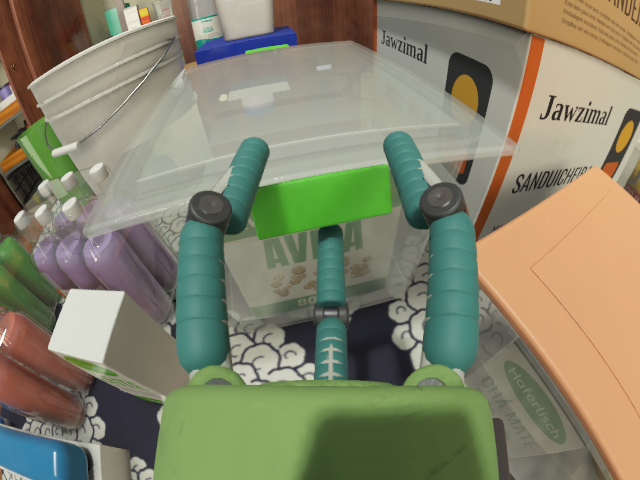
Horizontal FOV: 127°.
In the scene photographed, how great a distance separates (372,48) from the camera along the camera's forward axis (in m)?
1.693

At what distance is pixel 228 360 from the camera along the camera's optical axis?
0.204 ft

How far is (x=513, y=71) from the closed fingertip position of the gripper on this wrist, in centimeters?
19.4

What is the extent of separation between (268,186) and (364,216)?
5.0 cm

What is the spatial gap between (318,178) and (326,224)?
0.077 feet

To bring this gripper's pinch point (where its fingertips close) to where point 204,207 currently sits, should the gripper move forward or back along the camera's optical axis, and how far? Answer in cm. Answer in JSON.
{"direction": "back", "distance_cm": 4.8}

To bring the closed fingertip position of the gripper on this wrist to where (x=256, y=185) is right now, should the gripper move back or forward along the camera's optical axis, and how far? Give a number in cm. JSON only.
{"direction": "back", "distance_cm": 2.5}

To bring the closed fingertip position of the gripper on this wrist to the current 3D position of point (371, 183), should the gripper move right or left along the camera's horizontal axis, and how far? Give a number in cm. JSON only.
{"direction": "right", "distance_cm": 2.2}

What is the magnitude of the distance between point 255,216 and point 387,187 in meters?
0.066

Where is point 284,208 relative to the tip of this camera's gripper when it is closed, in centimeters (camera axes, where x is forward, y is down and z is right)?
(0.7, 0.7, -2.0)

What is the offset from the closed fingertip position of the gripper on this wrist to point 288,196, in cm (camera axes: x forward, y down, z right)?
(0.5, 0.2, -1.8)

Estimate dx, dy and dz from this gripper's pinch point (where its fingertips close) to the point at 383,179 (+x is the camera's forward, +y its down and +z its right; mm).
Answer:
(10, -8, 28)

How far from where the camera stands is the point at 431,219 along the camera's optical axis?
3.08 inches

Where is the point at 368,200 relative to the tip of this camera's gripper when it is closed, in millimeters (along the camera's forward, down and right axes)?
(13, 2, 21)

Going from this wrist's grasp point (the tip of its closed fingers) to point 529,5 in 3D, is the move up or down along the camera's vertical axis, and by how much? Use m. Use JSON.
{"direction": "up", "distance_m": 0.137}

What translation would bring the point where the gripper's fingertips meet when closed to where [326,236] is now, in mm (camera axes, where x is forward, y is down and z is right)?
(23, 20, 0)

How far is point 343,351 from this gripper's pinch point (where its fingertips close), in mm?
70

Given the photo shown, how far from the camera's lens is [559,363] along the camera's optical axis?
0.093m

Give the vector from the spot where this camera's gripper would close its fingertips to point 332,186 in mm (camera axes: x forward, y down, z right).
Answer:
(7, -3, 2)

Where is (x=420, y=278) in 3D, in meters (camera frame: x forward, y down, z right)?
(0.373, 0.052, 0.136)
